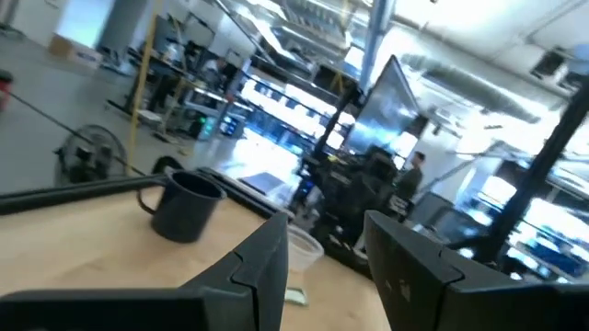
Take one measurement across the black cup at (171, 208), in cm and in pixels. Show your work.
True size ~ 11.8 cm
Edges: (157, 231), (194, 174)
Size in pixels = sqrt((194 - 157)**2 + (231 - 174)**2) = 68 px
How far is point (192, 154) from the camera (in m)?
3.842
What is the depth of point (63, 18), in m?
4.707
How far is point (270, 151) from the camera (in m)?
4.948
